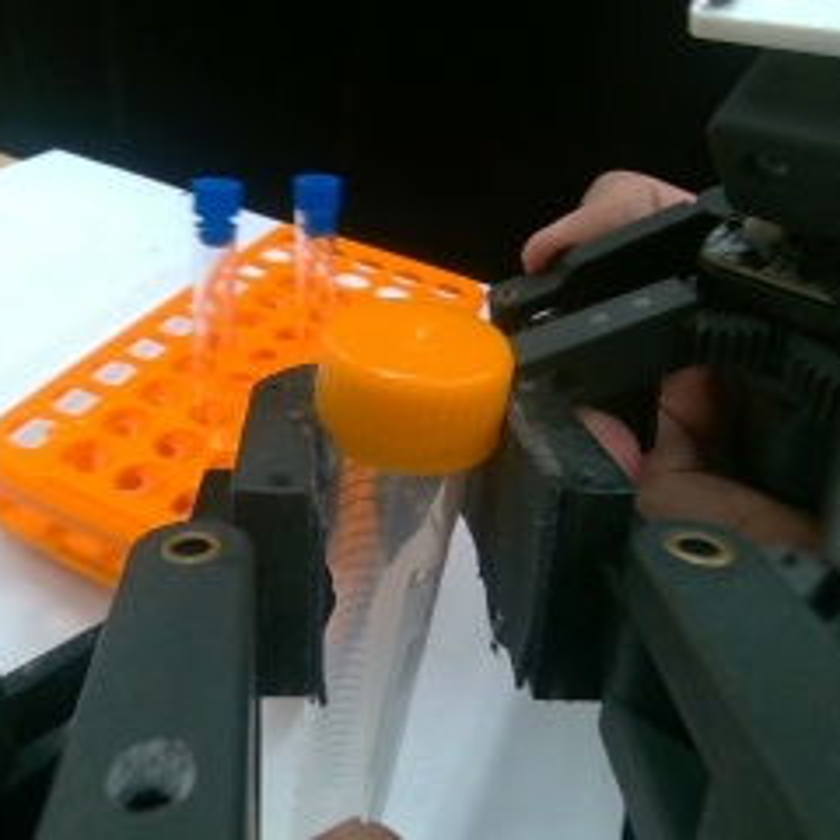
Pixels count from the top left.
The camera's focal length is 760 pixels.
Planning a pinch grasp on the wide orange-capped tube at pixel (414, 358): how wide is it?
Something like 2.2 cm.
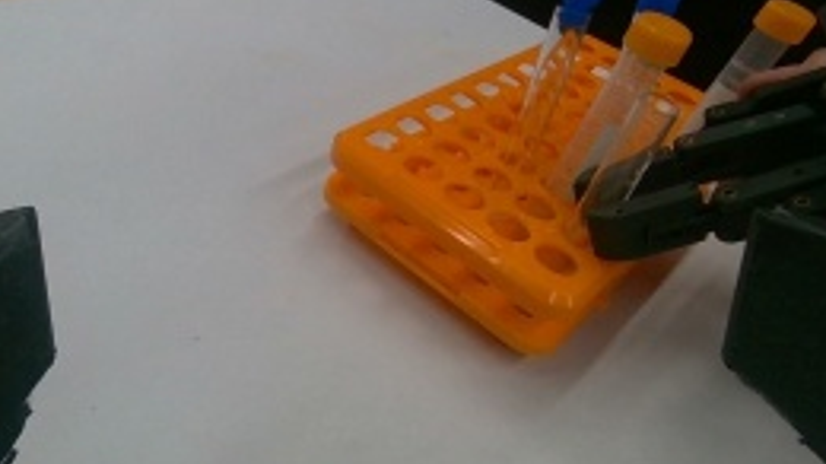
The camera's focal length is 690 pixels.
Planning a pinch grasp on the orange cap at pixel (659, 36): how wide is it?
Something like 2.1 cm.
